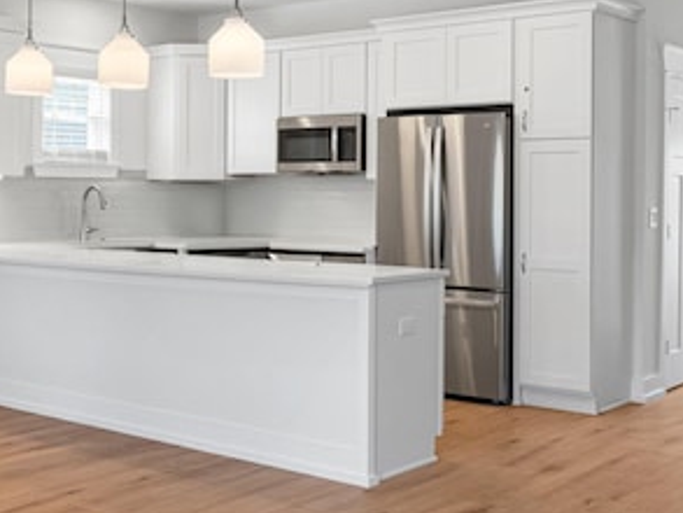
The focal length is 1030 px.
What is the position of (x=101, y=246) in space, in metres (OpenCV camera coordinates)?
(-1.72, -0.07, 7.32)

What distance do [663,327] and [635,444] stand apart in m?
1.57

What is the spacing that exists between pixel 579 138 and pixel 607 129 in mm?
267

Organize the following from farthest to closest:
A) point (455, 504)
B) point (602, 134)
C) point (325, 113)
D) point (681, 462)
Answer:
point (325, 113) → point (602, 134) → point (681, 462) → point (455, 504)

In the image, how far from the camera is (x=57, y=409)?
5640 mm

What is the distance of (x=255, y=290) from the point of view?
4755mm

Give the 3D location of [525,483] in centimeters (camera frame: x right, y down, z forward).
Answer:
(79, 98, 464)

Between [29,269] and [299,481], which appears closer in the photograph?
[299,481]

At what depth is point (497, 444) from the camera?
534cm

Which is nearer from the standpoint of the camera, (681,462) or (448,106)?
(681,462)

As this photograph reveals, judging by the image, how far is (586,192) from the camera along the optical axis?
6.09 metres

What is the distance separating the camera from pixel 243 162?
786 centimetres

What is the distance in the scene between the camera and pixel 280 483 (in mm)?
4486

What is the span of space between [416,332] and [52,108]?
3685 millimetres

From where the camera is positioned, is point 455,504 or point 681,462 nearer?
point 455,504

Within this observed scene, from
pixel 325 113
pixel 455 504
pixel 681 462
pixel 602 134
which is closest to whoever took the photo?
pixel 455 504

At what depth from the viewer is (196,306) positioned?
16.4 feet

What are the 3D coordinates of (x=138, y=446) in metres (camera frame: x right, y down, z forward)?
(-0.99, 0.93, 5.05)

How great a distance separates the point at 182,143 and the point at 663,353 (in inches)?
146

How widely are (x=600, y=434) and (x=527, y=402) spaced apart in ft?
2.67

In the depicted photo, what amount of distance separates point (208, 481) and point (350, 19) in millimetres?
4187

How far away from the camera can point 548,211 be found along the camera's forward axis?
6241 mm

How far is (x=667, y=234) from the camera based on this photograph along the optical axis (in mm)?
6856
